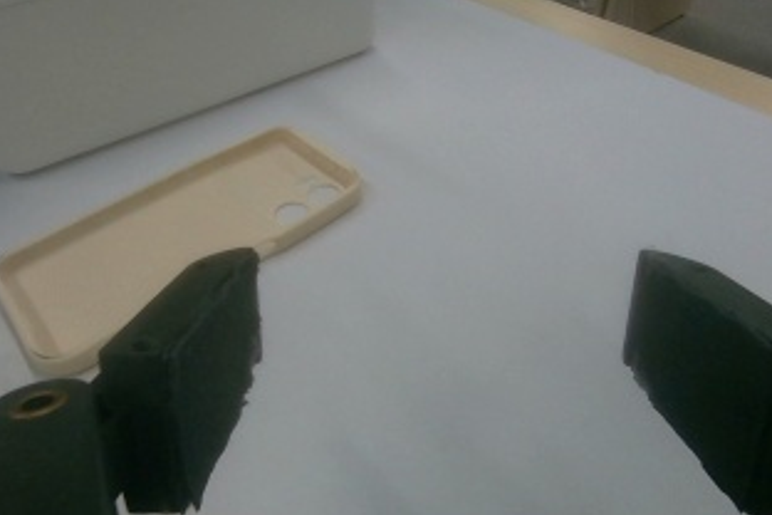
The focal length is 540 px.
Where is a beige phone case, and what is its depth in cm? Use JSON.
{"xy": [154, 238], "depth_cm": 26.7}
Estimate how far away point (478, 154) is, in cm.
31.2
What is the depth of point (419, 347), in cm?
22.1
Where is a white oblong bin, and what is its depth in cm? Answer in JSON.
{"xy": [117, 48], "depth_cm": 29.0}
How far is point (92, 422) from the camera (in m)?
0.061
